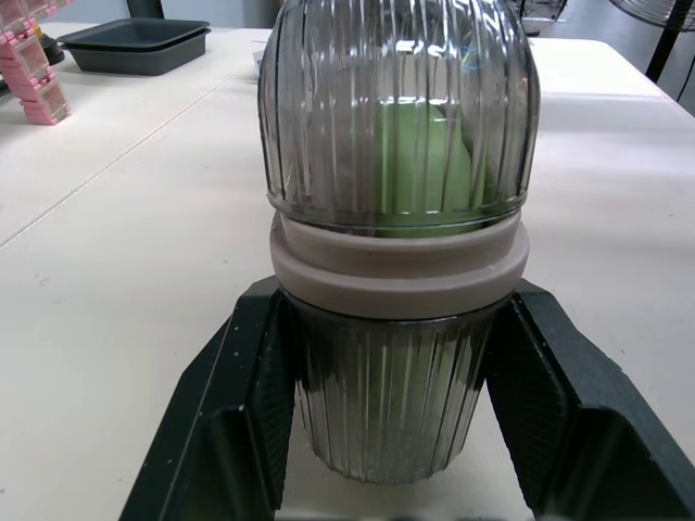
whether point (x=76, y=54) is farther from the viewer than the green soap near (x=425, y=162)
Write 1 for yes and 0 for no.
1
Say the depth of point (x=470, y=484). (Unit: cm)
Approx. 8.7cm.
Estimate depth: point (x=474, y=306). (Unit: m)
Approx. 0.066m.
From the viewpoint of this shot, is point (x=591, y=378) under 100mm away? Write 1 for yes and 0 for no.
1
